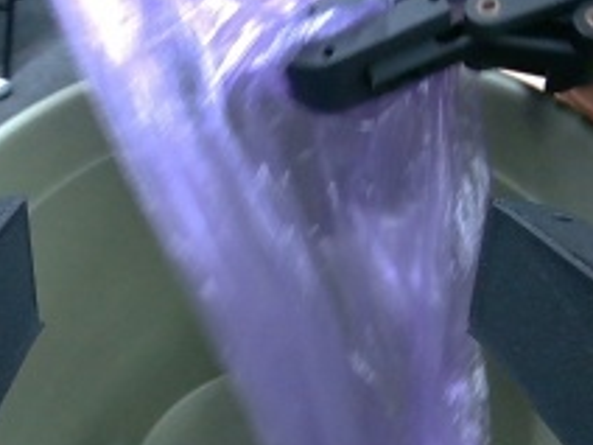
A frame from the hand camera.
Query: Is the distance from the camera to the surface at (577,26) smaller than the distance from the camera to the surface at (99,429)? Yes or no?
Result: yes
Query: The surface at (1,326): more than 70mm from the lens or not? Yes or no?
Result: yes
Query: Could you estimate how far the surface at (269,62) is from the camera, in mm? Number only.
Result: 154
Query: Compute the depth of the surface at (258,51) in camera coordinates. In mm, please. Number only.
Result: 155
Query: Estimate how far from the lens the surface at (535,32) is. In mm, please. Number only.
Result: 143
Query: I want to know how far the surface at (471,40) is from the camera. In mm, please. Number only.
Result: 143
